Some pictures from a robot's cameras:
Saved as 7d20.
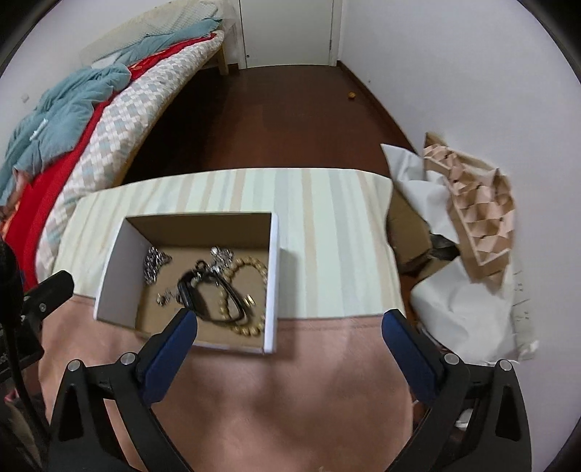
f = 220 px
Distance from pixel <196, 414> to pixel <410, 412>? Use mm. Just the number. 242
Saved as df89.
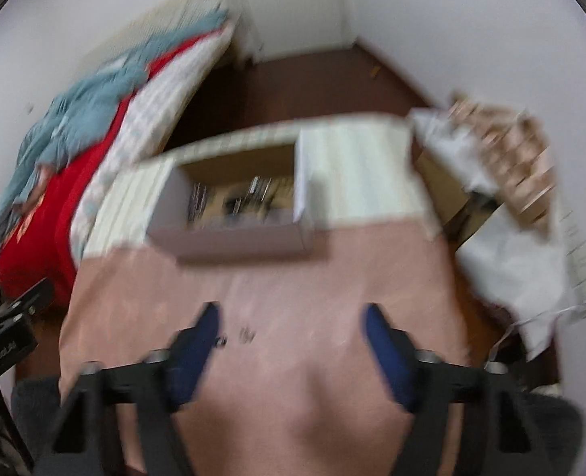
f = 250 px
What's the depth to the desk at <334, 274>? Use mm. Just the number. 256
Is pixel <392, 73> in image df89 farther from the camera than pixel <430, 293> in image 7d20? Yep.
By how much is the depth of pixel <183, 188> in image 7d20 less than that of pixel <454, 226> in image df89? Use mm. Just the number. 307
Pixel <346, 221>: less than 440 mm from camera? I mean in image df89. Yep.
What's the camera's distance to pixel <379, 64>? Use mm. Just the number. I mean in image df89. 1443
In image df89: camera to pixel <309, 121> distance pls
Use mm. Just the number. 1156
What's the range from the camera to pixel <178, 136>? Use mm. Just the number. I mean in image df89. 1355
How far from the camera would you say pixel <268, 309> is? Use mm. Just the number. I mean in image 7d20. 161
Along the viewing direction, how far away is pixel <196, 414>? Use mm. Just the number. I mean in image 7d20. 176
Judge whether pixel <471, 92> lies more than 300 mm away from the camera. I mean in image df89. Yep.
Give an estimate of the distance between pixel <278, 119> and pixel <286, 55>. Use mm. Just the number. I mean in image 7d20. 1146
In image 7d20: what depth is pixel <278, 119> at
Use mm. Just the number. 1134
